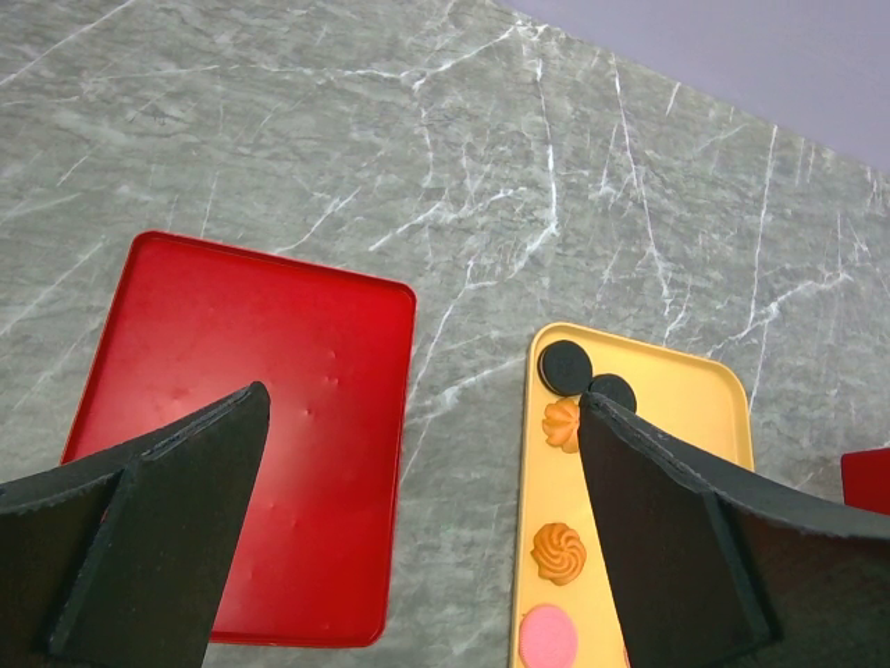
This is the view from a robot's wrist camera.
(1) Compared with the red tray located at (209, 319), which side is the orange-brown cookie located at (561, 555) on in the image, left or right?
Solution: Right.
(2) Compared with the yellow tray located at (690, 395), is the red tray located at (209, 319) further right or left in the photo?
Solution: Left.
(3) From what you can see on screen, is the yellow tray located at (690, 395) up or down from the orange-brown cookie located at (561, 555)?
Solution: Up.
